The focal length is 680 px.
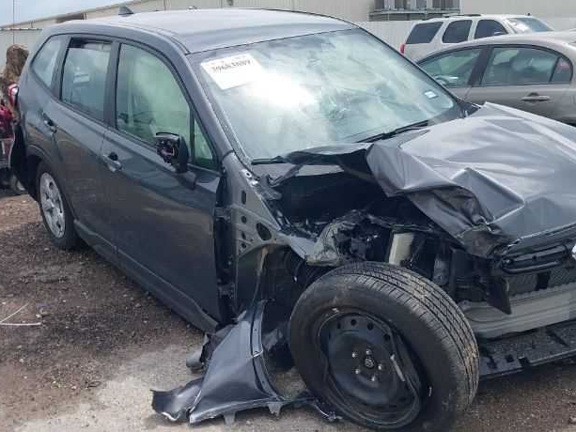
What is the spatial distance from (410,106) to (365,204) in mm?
1044

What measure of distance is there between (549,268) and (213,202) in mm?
1702

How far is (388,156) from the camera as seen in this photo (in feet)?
10.5

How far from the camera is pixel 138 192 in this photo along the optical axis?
13.8 ft

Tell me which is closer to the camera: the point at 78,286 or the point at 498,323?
the point at 498,323

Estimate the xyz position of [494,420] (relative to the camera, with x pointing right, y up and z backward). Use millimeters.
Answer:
(991, -980, -3220)

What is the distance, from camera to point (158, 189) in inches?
157

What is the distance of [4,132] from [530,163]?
6.70 metres

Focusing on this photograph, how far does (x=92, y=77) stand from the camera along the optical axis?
15.9ft

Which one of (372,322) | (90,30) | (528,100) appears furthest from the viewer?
(528,100)

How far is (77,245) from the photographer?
576cm

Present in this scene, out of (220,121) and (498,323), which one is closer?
(498,323)

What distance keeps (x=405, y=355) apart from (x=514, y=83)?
5042 millimetres

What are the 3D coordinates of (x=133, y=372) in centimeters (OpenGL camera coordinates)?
(-88, -90, -398)

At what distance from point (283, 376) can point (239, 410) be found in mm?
413

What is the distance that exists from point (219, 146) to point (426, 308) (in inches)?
56.4

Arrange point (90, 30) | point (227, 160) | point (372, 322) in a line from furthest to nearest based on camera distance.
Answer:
1. point (90, 30)
2. point (227, 160)
3. point (372, 322)

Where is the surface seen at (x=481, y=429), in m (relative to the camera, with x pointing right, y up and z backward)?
(0.91, -1.01, -3.16)

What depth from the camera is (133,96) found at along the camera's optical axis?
14.3ft

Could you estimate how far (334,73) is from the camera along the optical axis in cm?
418

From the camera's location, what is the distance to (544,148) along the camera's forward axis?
140 inches

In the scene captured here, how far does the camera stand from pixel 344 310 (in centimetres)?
303

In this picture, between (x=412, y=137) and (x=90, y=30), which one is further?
(x=90, y=30)
